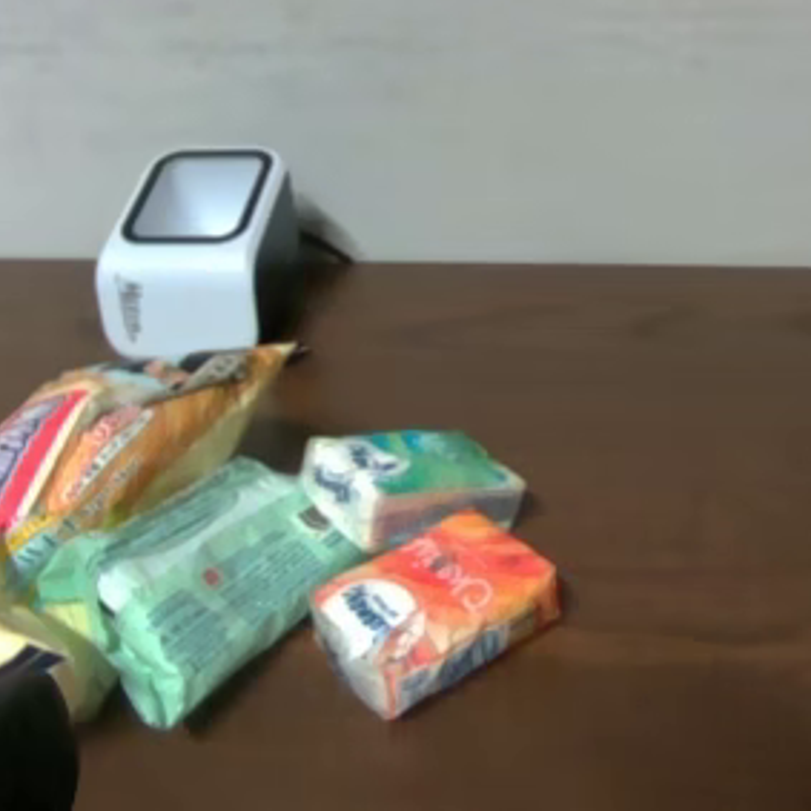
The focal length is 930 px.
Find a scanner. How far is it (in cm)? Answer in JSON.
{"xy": [190, 247], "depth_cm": 49.0}
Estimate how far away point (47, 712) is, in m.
0.089
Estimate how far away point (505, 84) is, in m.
0.563
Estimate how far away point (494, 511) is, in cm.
36.1
